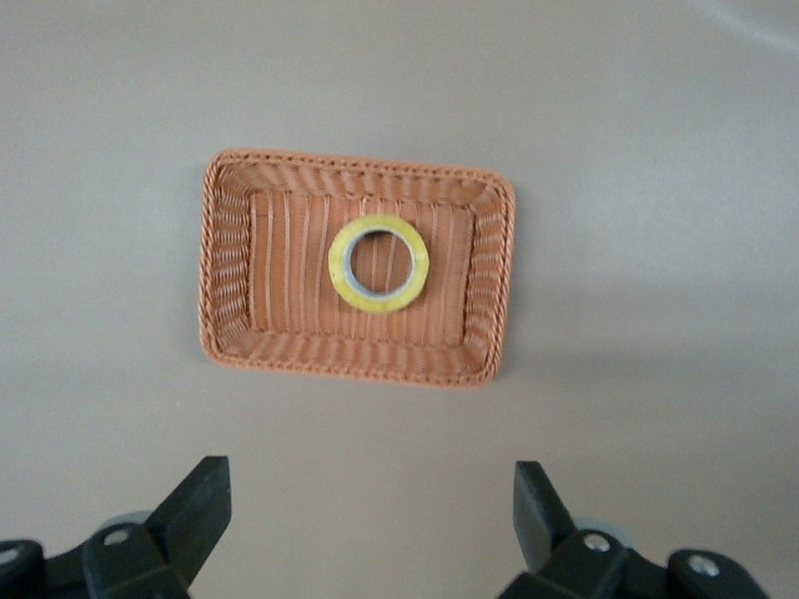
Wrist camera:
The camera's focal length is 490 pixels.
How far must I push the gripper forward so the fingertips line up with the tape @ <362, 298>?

0.393 metres

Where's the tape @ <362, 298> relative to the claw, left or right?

left

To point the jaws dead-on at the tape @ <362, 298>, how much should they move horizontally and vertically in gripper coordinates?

0.037 metres left, 0.035 metres up

